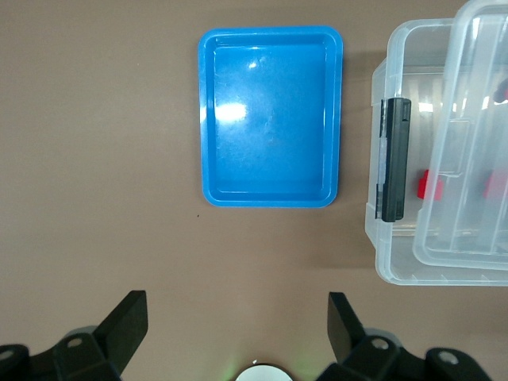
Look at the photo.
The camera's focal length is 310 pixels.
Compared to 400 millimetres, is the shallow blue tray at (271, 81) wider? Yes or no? No.
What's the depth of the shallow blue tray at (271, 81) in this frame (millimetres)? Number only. 592
